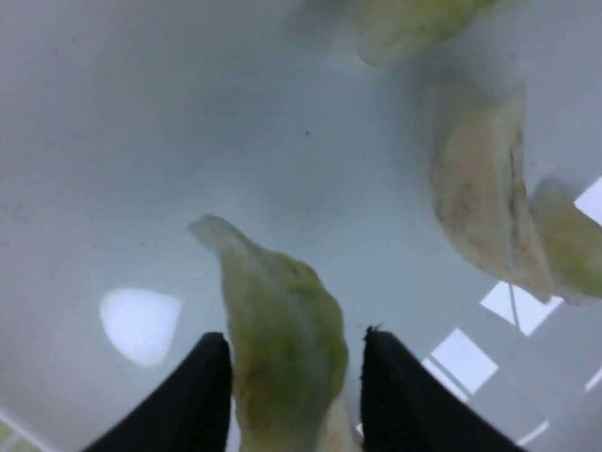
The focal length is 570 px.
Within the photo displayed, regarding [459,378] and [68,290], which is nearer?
[68,290]

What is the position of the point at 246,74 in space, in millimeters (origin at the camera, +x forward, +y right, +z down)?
(159, -15, -42)

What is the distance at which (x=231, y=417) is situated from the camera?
0.11 m

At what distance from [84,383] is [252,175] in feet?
0.25

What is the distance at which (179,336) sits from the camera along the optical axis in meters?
0.17

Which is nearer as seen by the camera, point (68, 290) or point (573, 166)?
point (68, 290)

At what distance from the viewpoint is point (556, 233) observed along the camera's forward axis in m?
0.18

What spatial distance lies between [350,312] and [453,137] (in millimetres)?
61

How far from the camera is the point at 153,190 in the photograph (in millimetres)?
159

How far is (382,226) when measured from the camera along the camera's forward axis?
0.18 metres

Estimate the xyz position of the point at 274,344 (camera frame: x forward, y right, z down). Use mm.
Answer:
(109, -5, 23)

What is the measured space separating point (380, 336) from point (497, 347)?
0.310ft

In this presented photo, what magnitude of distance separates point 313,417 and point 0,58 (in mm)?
110

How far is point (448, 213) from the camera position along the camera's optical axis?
16.8cm

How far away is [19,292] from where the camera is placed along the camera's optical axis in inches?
6.05

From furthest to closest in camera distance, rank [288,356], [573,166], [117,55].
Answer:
[573,166] > [117,55] > [288,356]

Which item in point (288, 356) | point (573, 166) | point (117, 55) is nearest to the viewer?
point (288, 356)

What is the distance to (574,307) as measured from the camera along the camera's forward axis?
19.5 centimetres

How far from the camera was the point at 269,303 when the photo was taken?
0.11m

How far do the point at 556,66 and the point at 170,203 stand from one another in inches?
4.87

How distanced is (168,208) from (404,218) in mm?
72

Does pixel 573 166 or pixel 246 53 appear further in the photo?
pixel 573 166

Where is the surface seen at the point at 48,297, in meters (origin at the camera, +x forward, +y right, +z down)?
(0.156, -0.070, 0.020)
